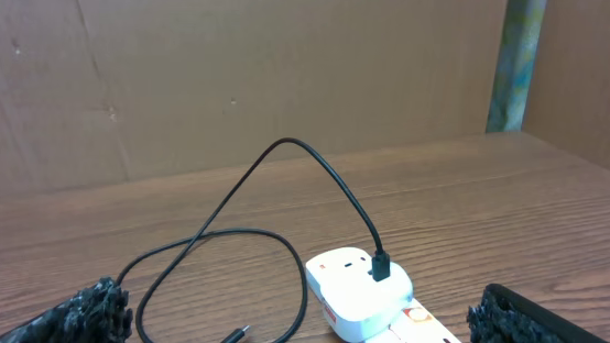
Operator: From the camera, how far is point (2, 328)? Give it in metres. Reply in plain English.
Robot: From the viewpoint of this photo, point (2, 328) is 0.332 m away.
Operator: Point (216, 202): more than 1 m from the lens or not? Write 1 for yes and 0 for no.
Robot: 0
Operator: Which one's nearer, point (342, 207) or point (558, 33)? Reply in plain English.
Robot: In the depth comparison of point (342, 207) and point (558, 33), the closer one is point (342, 207).
